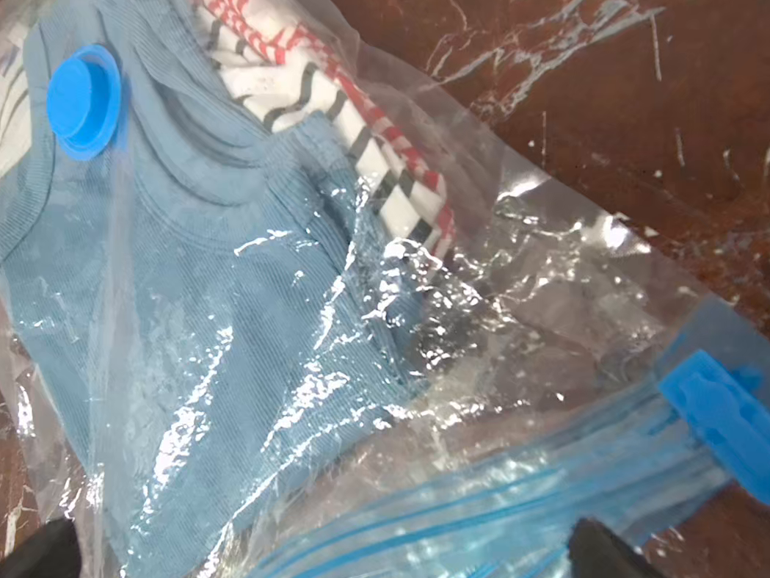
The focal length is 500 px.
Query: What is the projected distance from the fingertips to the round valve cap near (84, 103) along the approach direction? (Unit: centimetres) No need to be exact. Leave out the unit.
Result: 17
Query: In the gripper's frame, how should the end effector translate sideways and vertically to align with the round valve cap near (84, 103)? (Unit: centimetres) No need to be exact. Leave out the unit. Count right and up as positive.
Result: [-11, 5]
